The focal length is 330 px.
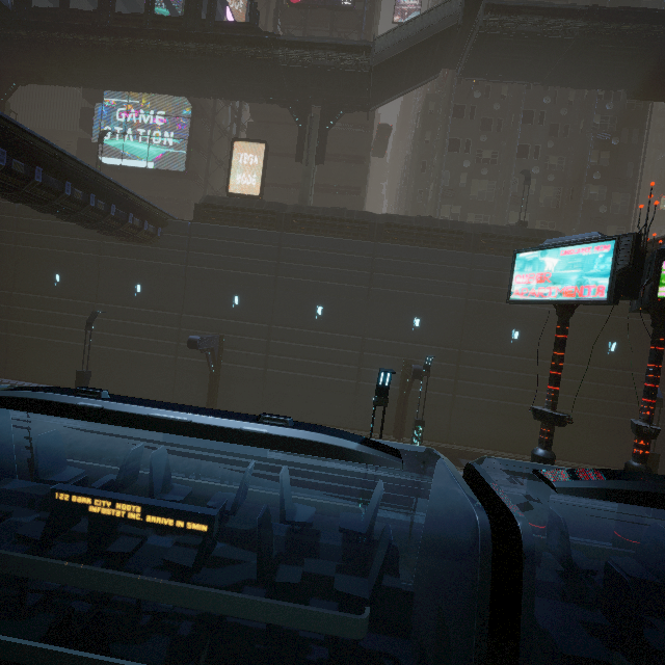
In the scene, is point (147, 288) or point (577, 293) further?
point (147, 288)

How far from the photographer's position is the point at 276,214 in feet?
70.6

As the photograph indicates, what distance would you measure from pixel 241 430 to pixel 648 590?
21.5 feet

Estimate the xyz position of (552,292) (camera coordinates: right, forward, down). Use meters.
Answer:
(5.62, 8.51, -1.02)

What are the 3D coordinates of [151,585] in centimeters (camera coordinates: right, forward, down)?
(-203, 373, 284)

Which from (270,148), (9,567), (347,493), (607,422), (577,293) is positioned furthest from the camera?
(270,148)

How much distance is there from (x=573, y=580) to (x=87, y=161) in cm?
4558

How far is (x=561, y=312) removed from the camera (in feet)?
28.5

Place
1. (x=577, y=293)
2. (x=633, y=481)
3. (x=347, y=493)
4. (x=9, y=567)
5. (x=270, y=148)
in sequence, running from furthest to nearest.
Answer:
1. (x=270, y=148)
2. (x=347, y=493)
3. (x=577, y=293)
4. (x=633, y=481)
5. (x=9, y=567)

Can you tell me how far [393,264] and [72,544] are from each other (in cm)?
1912

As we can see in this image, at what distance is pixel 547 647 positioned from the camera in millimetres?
3844

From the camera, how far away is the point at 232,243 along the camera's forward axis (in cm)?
2134

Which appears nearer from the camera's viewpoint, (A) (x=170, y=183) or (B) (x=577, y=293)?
(B) (x=577, y=293)

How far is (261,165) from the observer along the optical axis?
3188cm

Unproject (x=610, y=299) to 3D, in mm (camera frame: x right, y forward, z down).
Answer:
(6159, 7367, -725)

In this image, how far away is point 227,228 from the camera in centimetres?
2134

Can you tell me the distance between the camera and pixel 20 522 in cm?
502

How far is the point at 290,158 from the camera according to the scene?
104 feet

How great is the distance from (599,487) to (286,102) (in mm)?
28811

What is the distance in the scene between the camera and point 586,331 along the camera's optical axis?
2019 centimetres

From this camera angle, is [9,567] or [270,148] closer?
[9,567]

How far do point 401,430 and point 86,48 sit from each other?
33171mm

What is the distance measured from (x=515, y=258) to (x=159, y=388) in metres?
21.8
